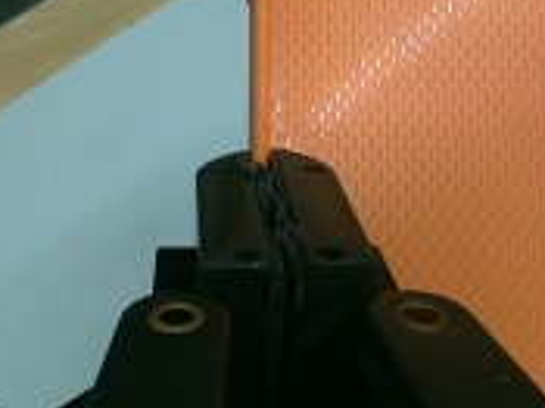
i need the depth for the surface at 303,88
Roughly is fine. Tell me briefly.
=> About 4 inches from the camera.
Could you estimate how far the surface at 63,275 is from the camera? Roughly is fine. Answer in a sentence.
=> The camera is 12 inches from the surface at 63,275.
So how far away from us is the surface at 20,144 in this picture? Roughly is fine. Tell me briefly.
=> Roughly 14 inches from the viewpoint.
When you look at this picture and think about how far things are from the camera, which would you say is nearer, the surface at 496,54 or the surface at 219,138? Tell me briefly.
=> Going with the surface at 496,54.
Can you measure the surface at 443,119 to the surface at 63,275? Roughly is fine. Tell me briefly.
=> Straight line: 9 inches.
